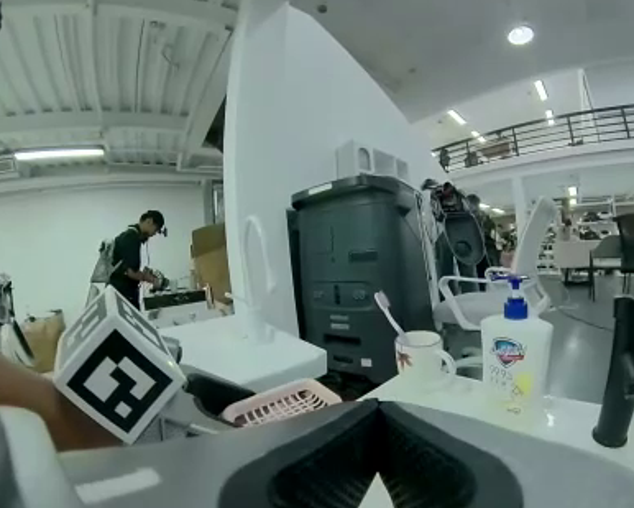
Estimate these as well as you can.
Looking at this photo, what's the depth of the point at (x=572, y=166), in metres? Answer in a sentence.
Answer:
The camera is separated from the point at (x=572, y=166) by 3.22 metres.
Given the point at (x=288, y=244) and the point at (x=569, y=221), return the one farther from the camera. Answer in a sentence.
Answer:
Between the point at (x=288, y=244) and the point at (x=569, y=221), the one lying at greater depth is the point at (x=569, y=221).
What's the distance from my viewpoint to the point at (x=311, y=267), in metres? Answer in a sentence.
Answer:
From where the picture was taken, the point at (x=311, y=267) is about 1.17 metres away.
Depth to the point at (x=601, y=257), please. I need it in metres. Answer in a sentence.
Answer:
From where the picture was taken, the point at (x=601, y=257) is about 1.57 metres away.
